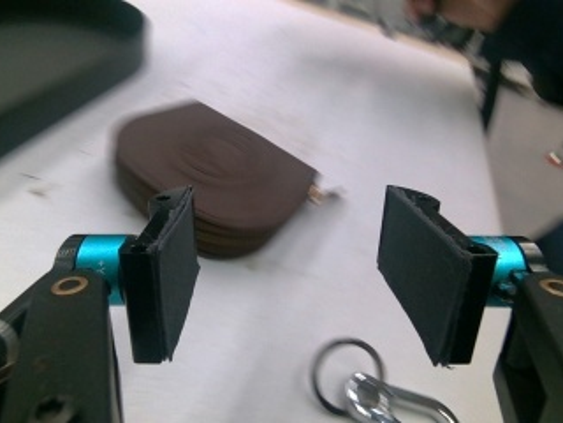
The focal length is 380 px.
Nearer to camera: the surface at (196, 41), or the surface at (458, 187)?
surface at (458, 187)
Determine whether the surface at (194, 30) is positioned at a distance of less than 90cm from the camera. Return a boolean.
True
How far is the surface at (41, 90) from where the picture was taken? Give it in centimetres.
21.2
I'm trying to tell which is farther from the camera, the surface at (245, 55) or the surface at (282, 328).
surface at (245, 55)
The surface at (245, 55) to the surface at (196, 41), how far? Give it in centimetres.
5.3
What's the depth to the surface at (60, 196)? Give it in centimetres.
19.6
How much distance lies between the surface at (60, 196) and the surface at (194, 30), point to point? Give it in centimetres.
28.0
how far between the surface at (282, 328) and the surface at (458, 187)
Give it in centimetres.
19.4
